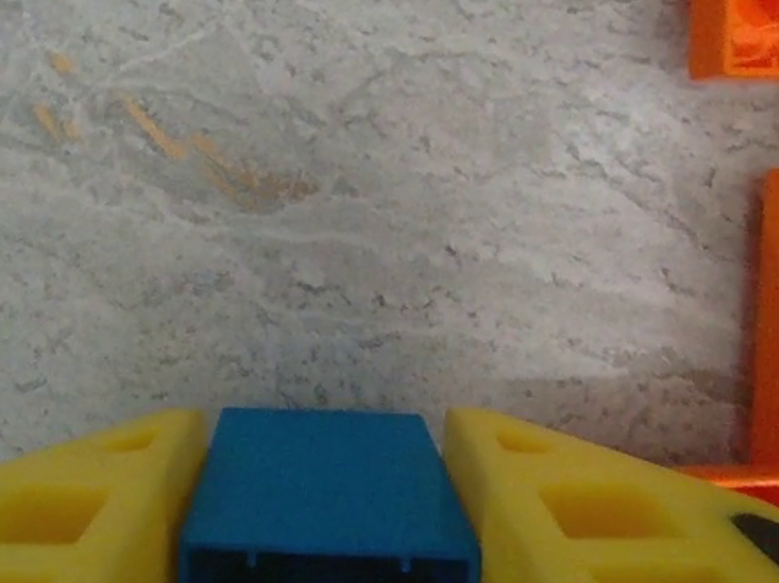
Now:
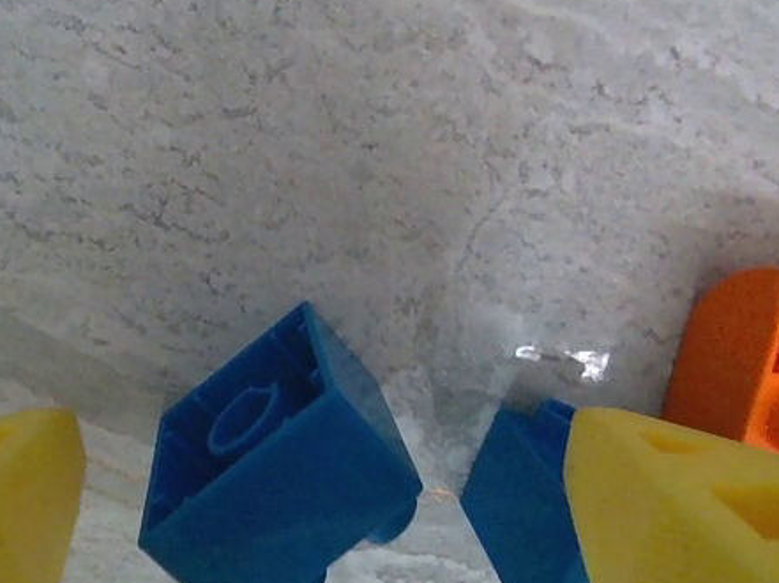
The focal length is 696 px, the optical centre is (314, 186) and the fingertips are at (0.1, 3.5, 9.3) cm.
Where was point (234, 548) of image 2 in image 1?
out of view
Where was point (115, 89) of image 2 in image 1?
out of view
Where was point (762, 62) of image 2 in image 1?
[548, 241]
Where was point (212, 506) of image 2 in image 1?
out of view
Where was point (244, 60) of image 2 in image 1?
[26, 338]
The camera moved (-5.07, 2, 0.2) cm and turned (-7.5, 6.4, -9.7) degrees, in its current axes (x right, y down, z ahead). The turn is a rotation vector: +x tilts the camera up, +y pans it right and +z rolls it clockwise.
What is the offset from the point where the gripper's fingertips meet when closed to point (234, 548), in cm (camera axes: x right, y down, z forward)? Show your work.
In image 1: out of view, so can't triangulate
Depth ~ 8.7 cm
Right of the camera = (x - centre x) * depth / focal length = (234 - 314) * 8.7 / 696 = -1.0 cm
Down from the camera = (y - centre y) * depth / focal length = (548 - 186) * 8.7 / 696 = 4.5 cm
From the fingertips = (right, down, depth) - fingertips = (-1.0, 4.5, 8.7) - (0.1, 3.5, 9.3) = (-1.1, 1.0, -0.6) cm
Would the fingertips close on that exact spot? yes
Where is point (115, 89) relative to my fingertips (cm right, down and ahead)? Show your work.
In image 1: out of view, so can't triangulate
Depth ~ 10.4 cm
Right of the camera = (x - centre x) * depth / focal length = (115 - 314) * 10.4 / 696 = -3.0 cm
Down from the camera = (y - centre y) * depth / focal length = (89 - 186) * 10.4 / 696 = -1.4 cm
From the fingertips = (right, down, depth) - fingertips = (-3.0, -1.4, 10.4) - (0.1, 3.5, 9.3) = (-3.1, -4.9, 1.1) cm
Would the fingertips close on that exact spot? no
